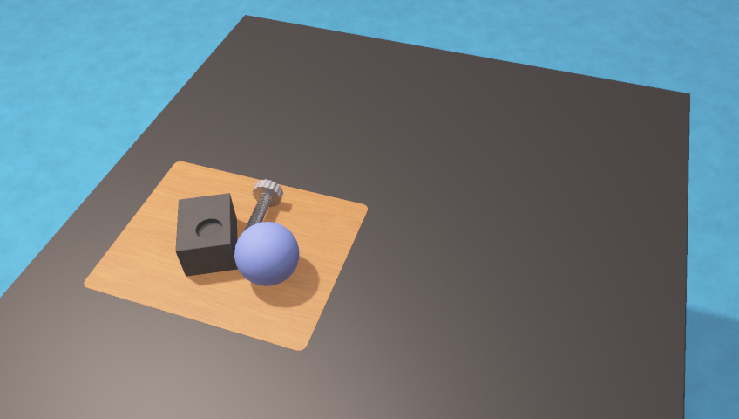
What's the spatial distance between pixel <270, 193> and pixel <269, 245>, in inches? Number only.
5.0
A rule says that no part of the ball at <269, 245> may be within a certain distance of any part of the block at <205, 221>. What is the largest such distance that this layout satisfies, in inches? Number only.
0.2
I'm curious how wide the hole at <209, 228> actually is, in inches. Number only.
1.2
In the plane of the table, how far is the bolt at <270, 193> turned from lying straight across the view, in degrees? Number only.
77
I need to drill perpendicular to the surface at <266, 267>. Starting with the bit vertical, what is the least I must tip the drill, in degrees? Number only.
63
